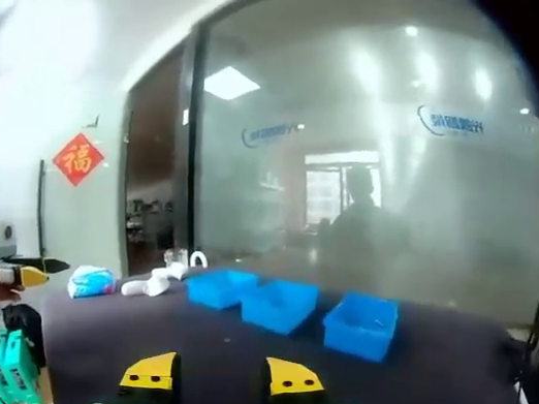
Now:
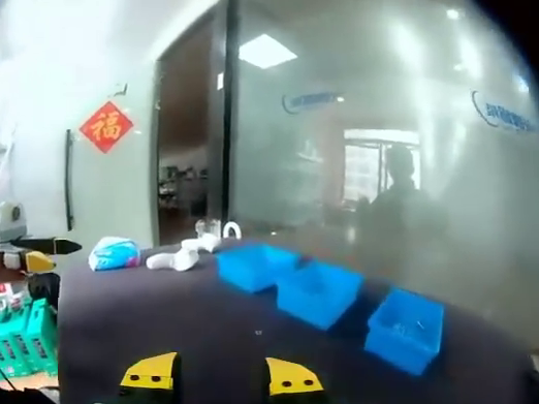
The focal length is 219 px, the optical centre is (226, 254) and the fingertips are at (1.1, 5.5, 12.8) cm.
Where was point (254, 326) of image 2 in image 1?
[223, 335]
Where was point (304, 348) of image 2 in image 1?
[269, 350]
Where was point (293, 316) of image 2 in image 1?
[257, 326]
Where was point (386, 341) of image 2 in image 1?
[344, 336]
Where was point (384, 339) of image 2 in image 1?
[342, 335]
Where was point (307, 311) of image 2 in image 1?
[269, 320]
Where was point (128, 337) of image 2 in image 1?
[112, 353]
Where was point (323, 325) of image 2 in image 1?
[285, 331]
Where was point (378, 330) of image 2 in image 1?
[335, 327]
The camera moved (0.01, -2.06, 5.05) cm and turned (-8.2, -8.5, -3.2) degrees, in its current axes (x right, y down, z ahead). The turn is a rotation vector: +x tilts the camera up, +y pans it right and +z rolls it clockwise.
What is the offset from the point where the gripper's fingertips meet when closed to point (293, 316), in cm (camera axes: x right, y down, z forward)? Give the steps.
Same point in image 1: (257, 326)
Lens distortion: small
With the camera's turn undone = (257, 326) rotated by (8.2, 8.5, 3.2) degrees = (286, 297)
Parallax in y = 297 - 316 = -19 px
Pixels from centre = 297 - 254 = 43 px
Depth = (focal length * move down - pixels from centre * move ahead) / parallax = (219 * (-2.06) - 43 * 5.05) / (-19) = (-451.14 - 217.15) / (-19) = -668.29 / (-19) = 35.2 cm
Right of the camera ~ 11.4 cm
Down from the camera ~ 10.6 cm
Offset = (right, down, depth) - fingertips = (11.4, 10.6, 35.2) - (1.1, 5.5, 12.8) = (10.3, 5.1, 22.4) cm
Is that point where the fingertips would close? no
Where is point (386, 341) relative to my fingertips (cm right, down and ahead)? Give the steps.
Same point in image 1: (344, 336)
Lens distortion: too large to triangulate
Depth by eye ~ 22.1 cm
Right of the camera ~ 21.6 cm
Down from the camera ~ 11.7 cm
Offset = (right, down, depth) - fingertips = (21.6, 11.7, 22.1) - (1.1, 5.5, 12.8) = (20.5, 6.2, 9.3) cm
Is that point where the fingertips would close? no
